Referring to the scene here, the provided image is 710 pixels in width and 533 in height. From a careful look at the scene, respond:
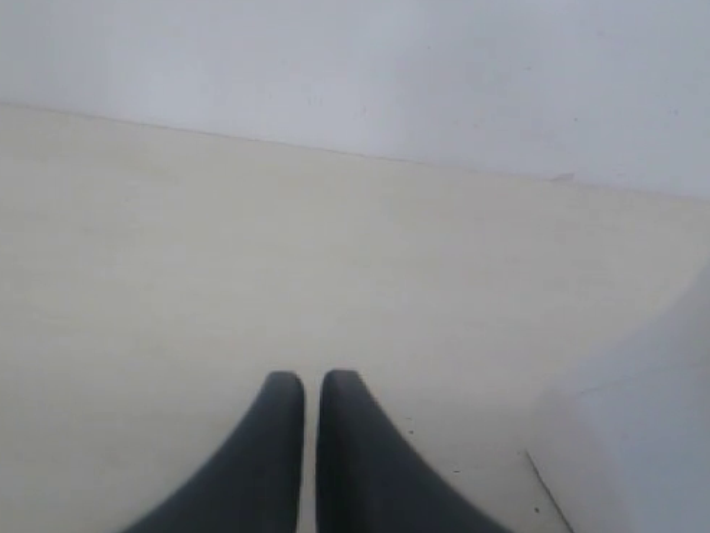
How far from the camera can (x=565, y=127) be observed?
676mm

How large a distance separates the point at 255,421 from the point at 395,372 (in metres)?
0.31

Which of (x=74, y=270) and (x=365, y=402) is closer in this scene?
(x=365, y=402)

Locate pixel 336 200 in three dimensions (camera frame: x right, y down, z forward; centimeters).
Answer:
(-1.6, -5.5, 58.9)

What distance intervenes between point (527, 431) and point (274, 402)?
0.997 feet

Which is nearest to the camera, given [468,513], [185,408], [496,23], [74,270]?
[468,513]

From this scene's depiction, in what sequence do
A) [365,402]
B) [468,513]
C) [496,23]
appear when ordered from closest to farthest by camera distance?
[468,513]
[365,402]
[496,23]

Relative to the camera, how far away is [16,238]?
1.489 ft

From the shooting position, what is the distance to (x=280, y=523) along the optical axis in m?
0.07

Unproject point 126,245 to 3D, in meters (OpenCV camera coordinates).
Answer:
(-0.154, -0.014, 0.471)

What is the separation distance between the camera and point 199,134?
65.0 centimetres

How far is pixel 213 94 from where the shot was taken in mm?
614

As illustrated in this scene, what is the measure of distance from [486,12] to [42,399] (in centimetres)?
46.6

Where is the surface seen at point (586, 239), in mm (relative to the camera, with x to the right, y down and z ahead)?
(194, -22, 607)

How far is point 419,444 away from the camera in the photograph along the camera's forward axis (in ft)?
1.18

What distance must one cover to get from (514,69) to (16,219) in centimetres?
43.1

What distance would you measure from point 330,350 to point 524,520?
0.457ft

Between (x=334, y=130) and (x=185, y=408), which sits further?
(x=334, y=130)

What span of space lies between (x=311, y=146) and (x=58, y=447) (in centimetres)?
40.5

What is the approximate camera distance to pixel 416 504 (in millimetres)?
76

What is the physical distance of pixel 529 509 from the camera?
0.34 m

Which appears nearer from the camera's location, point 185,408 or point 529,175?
point 185,408

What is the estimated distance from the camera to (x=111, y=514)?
29.0 cm
